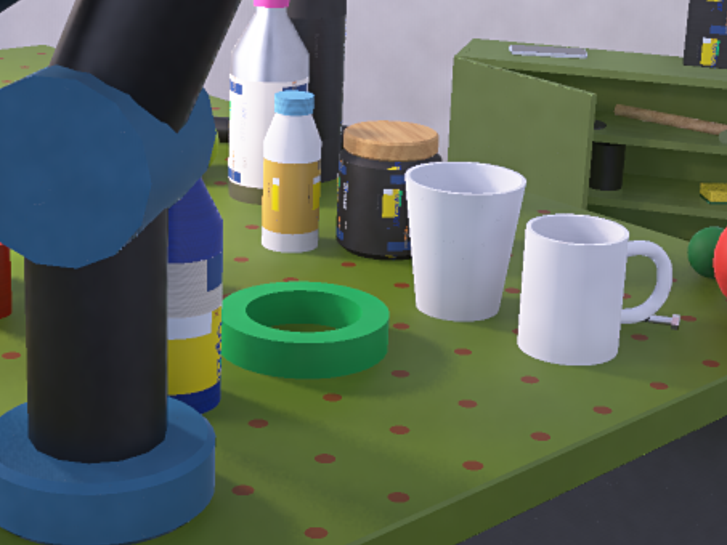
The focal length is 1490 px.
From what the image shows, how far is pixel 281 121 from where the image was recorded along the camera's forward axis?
113.2 centimetres

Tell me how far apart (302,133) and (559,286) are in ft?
0.90

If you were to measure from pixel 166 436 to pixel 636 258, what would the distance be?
0.53m

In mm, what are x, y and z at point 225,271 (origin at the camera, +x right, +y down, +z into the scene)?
(-102, -1, 1110)

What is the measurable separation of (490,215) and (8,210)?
0.40m

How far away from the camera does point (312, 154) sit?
1.14 meters

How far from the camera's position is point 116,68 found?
2.186ft

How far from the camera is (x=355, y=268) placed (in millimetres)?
1128

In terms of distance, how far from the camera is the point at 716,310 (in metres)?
1.07

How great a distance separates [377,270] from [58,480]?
0.45 m

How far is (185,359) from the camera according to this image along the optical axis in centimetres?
85.8

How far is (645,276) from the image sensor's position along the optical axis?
3.731 ft

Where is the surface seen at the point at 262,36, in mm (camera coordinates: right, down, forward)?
(-84, -197, 1235)

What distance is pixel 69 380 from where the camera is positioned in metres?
0.72

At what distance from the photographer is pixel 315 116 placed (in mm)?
1320

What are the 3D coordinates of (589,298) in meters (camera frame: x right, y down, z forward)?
(0.145, 0.017, 0.951)
